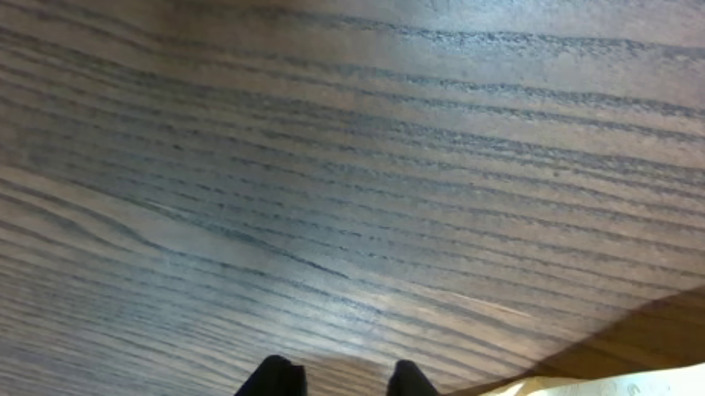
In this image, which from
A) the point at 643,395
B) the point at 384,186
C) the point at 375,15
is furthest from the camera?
the point at 643,395

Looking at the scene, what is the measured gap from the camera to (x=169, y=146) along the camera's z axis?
14.2 cm

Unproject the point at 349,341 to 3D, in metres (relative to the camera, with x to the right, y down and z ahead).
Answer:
(-0.001, 0.051, 0.175)

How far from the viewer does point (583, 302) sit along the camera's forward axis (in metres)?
0.169

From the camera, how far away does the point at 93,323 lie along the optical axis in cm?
16.9

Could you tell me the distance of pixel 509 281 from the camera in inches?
6.49

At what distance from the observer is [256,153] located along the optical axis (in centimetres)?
14.3

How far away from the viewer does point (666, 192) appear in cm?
15.2

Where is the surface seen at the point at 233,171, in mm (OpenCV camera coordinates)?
(-35, -8, 146)

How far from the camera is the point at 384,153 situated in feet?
0.473

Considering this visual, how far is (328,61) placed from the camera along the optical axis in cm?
13.3

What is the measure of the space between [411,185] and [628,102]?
0.210 feet

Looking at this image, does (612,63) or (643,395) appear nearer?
(612,63)

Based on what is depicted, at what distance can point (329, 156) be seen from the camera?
144mm

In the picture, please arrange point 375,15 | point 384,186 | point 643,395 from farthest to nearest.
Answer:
point 643,395 > point 384,186 > point 375,15

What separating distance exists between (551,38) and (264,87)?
78 millimetres

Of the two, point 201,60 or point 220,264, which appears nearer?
point 201,60

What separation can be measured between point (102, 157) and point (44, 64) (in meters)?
0.029

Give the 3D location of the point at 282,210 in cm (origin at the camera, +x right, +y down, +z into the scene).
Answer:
(-2.2, 0.4, 15.2)

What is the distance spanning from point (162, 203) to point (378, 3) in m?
0.085

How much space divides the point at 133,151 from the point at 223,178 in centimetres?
2.7
